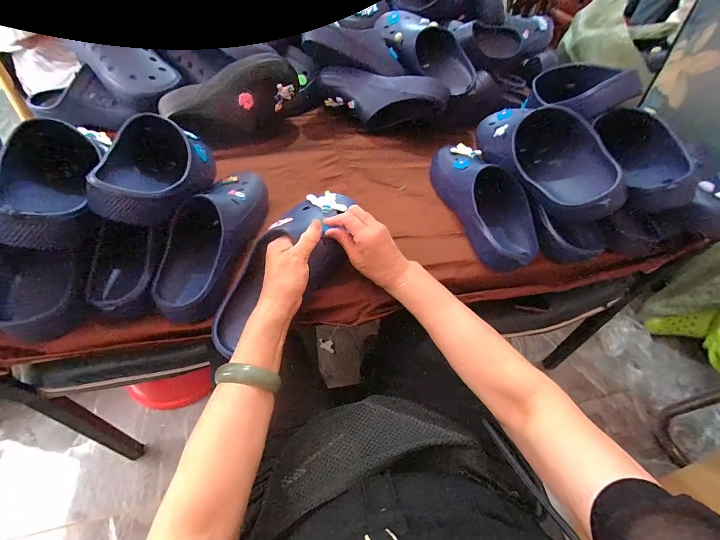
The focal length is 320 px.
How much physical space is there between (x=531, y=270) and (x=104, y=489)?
3.540ft

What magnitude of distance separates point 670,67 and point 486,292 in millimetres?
630

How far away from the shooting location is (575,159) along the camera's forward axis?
0.497m

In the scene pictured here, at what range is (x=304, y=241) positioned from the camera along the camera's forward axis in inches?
15.18

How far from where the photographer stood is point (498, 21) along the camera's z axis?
0.901 metres

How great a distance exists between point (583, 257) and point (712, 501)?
67.2 cm

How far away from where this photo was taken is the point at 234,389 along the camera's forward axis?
30.8 cm

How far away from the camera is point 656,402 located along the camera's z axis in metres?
0.987

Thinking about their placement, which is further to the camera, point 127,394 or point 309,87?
point 127,394

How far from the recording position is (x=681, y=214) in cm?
50.8

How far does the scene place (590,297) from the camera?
0.806 meters

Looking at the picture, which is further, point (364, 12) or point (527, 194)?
point (364, 12)

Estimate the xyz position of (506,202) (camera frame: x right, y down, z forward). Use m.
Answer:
(0.242, -0.111, 0.533)

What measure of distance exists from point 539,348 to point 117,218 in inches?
46.98

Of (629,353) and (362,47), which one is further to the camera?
(629,353)

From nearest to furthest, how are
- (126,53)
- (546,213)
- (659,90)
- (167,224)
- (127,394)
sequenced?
(167,224) → (546,213) → (126,53) → (659,90) → (127,394)

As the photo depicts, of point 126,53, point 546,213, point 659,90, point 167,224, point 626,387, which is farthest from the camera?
point 626,387

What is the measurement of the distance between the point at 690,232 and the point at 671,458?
0.785 metres

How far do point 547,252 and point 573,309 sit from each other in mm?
414

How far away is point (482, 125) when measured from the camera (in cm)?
60.7

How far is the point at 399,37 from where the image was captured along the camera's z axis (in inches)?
28.18

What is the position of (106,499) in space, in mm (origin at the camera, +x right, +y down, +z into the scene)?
(-617, 558, 771)

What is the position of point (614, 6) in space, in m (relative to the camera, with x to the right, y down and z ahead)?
(0.875, -0.905, 1.122)
